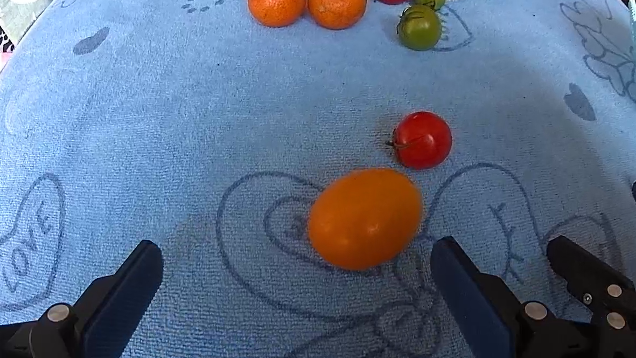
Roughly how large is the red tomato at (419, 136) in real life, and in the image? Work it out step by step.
Physical span ≈ 2.6 cm
Opposite edges: (409, 114), (434, 166)
Span in the image = √((434 - 409)² + (166 - 114)²) = 58 px
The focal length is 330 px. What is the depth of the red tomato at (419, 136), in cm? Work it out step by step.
Distance = focal length · physical span / span in the image = 330 · 2.6 / 58 = 14.8 cm
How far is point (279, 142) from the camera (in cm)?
16.1
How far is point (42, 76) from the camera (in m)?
0.20
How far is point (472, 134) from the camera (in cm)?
16.2
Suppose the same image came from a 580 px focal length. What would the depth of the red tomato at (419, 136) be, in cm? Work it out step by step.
Distance = focal length · physical span / span in the image = 580 · 2.6 / 58 = 26.0 cm
